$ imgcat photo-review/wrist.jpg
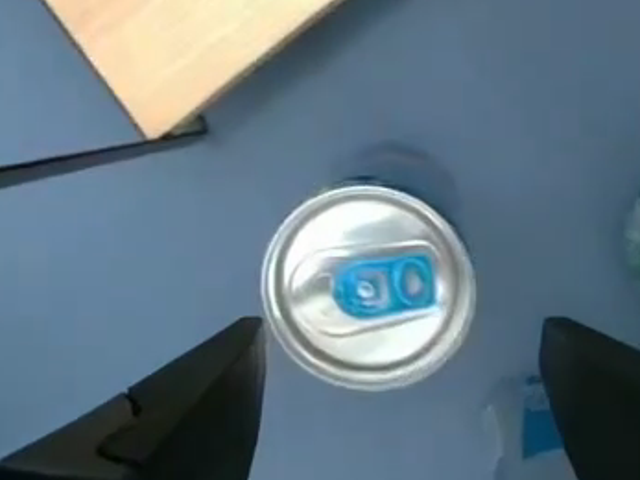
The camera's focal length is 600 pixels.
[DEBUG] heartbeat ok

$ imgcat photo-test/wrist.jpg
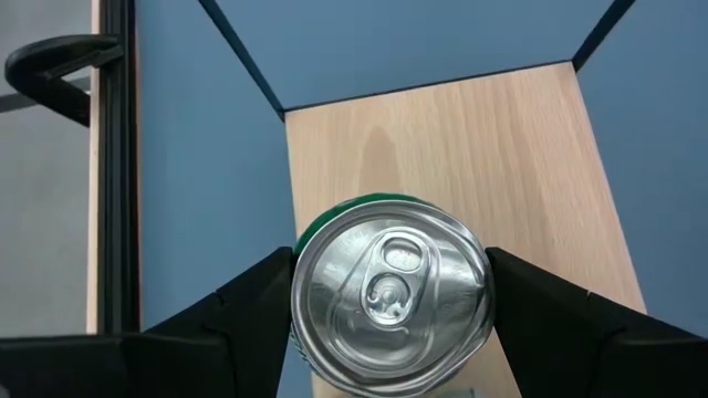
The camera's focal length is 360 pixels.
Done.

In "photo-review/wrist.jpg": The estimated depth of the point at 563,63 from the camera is 0.245 m.
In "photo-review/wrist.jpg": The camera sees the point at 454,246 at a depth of 0.140 m.
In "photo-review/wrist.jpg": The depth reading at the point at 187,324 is 0.295 m.
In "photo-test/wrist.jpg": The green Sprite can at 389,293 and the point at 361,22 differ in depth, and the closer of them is the green Sprite can at 389,293.
